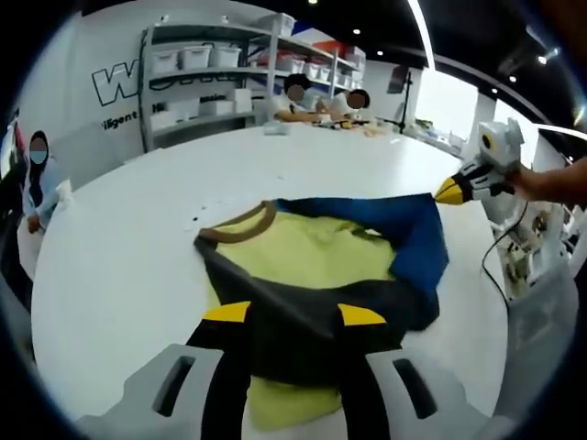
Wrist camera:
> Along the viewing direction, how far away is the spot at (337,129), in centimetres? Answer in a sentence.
The z-distance from the camera to the spot at (337,129) is 111.3 centimetres.
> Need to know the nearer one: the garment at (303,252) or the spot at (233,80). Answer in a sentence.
Between the garment at (303,252) and the spot at (233,80), the one that comes first in depth is the garment at (303,252).
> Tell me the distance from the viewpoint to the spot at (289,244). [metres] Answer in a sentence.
Relative to the camera, the spot at (289,244) sits at a depth of 0.280 metres.
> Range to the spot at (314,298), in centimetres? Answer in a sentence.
The camera sees the spot at (314,298) at a depth of 19.4 centimetres.
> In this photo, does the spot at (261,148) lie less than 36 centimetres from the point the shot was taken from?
No.
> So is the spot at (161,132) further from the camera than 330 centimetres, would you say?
No.
